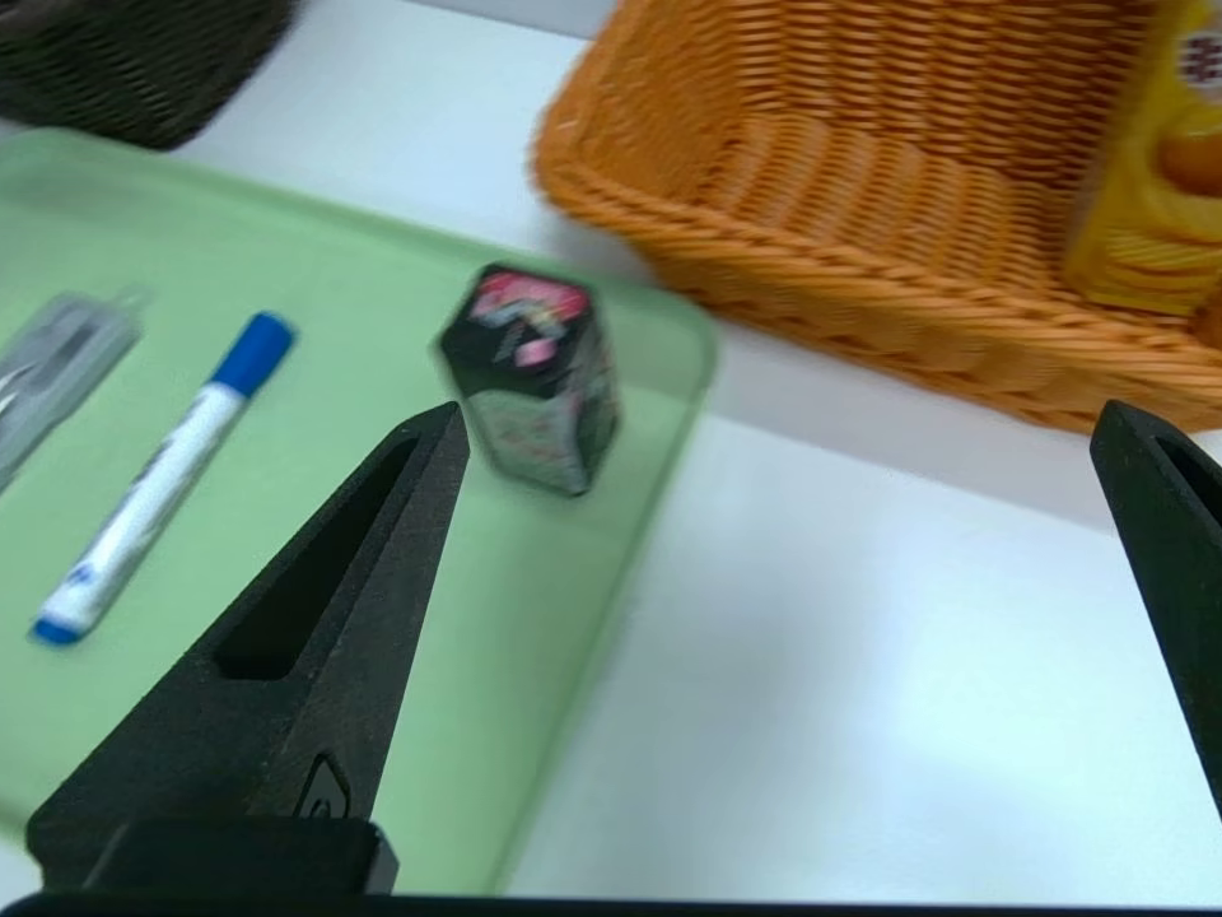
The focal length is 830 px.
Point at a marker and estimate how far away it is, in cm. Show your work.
Pixel: (73, 609)
Opposite edges: (48, 642), (283, 321)
Size in the image = √((283 − 48)² + (642 − 321)²) = 398 px
True size ≈ 14.3 cm
Distance = focal length × true size / size in the image = 830 × 14.3 / 398 = 29.8 cm
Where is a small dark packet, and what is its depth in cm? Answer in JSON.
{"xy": [526, 339], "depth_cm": 25.3}
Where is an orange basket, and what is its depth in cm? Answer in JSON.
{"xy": [831, 150], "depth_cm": 39.9}
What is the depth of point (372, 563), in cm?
8.7
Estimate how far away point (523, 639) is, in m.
0.290
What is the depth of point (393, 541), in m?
0.093
